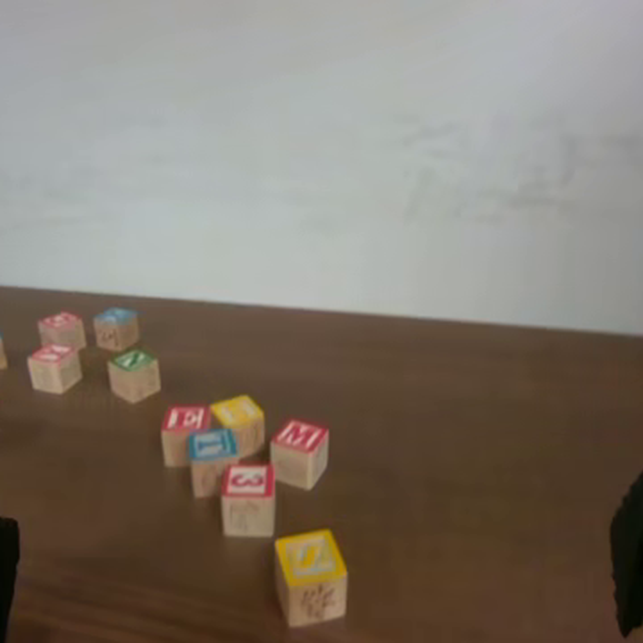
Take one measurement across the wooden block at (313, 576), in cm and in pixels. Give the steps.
Actual span ≈ 3.4 cm
Edges: (277, 585), (345, 570)
Apparent span = √((345 - 277)² + (585 - 570)²) = 70 px
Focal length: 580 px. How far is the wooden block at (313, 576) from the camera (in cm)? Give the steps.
Depth = focal length · actual span / apparent span = 580 · 3.4 / 70 = 28.2 cm
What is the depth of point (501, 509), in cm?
36.7
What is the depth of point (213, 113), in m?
0.585
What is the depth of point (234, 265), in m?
0.651
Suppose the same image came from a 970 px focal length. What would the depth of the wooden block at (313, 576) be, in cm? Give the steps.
Depth = focal length · actual span / apparent span = 970 · 3.4 / 70 = 47.1 cm
